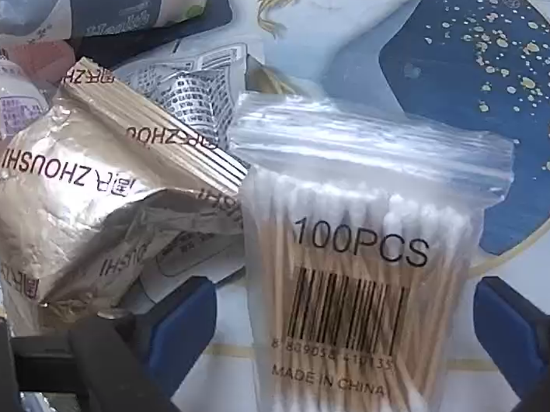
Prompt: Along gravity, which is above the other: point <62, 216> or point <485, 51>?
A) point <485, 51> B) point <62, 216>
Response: B)

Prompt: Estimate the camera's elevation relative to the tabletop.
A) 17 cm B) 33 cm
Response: A)

